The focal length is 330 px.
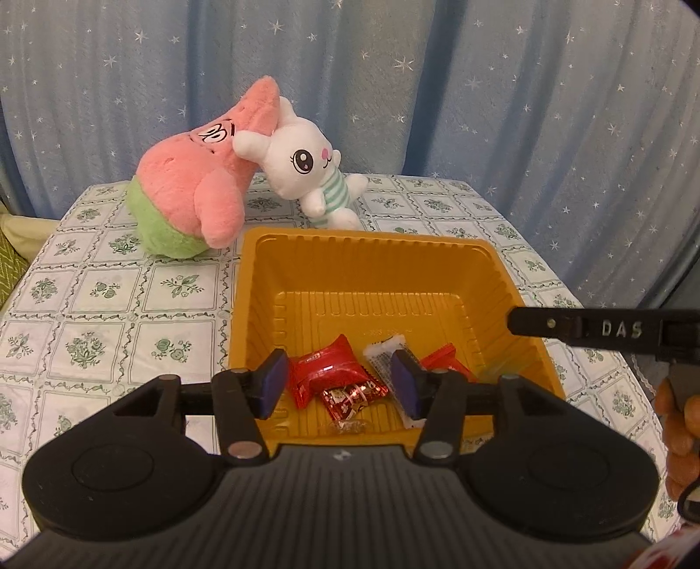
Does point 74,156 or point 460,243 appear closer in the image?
point 460,243

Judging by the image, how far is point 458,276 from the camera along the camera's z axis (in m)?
0.36

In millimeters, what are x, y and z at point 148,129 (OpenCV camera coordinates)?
(-436, -335, 593)

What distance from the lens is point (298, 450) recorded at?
6.0cm

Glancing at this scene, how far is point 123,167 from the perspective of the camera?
63.9cm

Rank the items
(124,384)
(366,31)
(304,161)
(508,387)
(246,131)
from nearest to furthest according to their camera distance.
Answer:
(508,387) < (124,384) < (246,131) < (304,161) < (366,31)

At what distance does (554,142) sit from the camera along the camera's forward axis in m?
0.60

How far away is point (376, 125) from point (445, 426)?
57.5 centimetres

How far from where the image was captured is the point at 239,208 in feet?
1.00

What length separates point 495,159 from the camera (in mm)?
663

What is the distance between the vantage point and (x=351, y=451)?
60mm

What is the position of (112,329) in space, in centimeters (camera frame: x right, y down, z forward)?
(-23.2, 5.3, 27.0)

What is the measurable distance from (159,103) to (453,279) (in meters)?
0.68

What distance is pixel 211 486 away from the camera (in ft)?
0.16

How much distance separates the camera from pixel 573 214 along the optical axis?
687 millimetres

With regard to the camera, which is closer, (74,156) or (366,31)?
(366,31)

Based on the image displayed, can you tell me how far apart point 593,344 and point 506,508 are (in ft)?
0.39

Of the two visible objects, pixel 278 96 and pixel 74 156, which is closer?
pixel 278 96

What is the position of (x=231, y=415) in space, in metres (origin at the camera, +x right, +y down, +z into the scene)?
(-0.027, 0.034, 0.073)

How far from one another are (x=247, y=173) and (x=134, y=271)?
17.9 cm

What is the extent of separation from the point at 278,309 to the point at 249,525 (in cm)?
28.6

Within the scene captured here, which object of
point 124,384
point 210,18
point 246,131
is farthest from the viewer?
point 210,18

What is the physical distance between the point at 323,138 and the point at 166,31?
0.48 metres
